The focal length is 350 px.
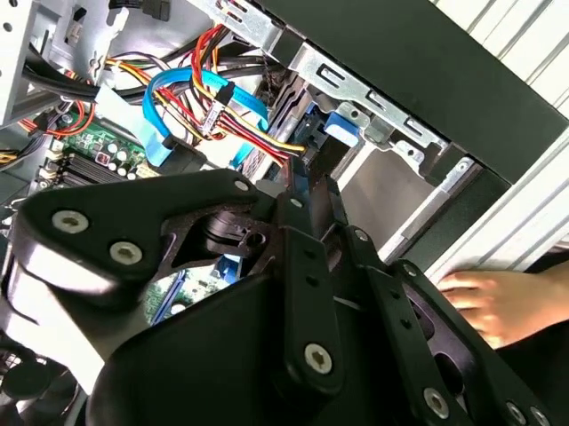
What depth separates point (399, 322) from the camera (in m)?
0.08

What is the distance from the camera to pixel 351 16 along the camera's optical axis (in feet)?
0.44

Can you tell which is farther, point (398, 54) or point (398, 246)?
point (398, 246)

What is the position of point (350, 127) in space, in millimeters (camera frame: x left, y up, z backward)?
(-33, 41, -171)

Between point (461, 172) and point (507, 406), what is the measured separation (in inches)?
4.74

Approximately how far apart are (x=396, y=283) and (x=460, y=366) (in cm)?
2.7

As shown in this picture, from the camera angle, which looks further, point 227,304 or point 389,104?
point 389,104

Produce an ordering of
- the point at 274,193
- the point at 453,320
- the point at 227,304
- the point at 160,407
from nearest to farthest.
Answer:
the point at 160,407, the point at 227,304, the point at 453,320, the point at 274,193

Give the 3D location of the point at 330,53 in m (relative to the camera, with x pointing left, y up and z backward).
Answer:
(-0.019, 0.064, -0.141)

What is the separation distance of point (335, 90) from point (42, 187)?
309mm

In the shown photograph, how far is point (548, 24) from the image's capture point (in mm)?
298

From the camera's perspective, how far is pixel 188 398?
0.06 metres

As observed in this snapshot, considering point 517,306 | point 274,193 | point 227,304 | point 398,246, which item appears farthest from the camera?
point 517,306

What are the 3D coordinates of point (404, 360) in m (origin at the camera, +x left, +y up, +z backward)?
(-0.025, -0.031, -0.073)

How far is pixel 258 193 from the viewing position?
4.56 inches

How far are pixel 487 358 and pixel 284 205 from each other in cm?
7.2

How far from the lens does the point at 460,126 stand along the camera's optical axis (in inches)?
6.18

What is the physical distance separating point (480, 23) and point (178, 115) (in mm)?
264

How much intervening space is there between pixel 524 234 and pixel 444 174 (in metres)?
0.30

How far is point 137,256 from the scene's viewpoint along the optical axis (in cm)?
6.9

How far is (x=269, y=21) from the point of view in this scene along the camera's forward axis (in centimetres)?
13.8

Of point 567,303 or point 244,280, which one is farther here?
point 567,303

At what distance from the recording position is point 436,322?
0.342 ft
